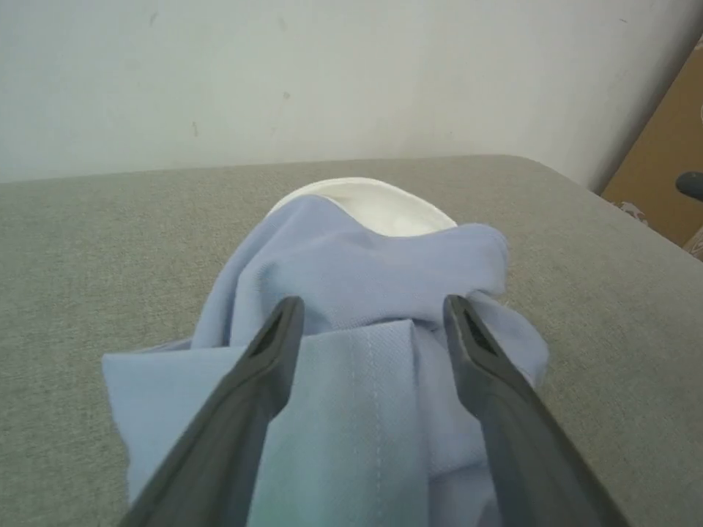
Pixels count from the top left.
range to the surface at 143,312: 0.22 m
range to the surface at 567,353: 0.25 m
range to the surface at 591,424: 0.22 m
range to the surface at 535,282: 0.30 m
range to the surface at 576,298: 0.29 m
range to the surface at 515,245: 0.34 m
